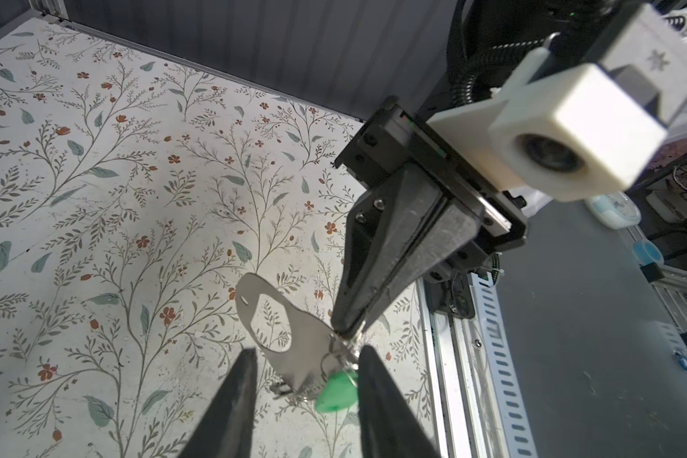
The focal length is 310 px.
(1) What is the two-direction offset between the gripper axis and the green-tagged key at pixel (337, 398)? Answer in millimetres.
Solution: It's 16 millimetres to the right and 55 millimetres down.
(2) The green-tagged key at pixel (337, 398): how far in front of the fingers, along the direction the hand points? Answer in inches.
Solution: 0.9 inches ahead.
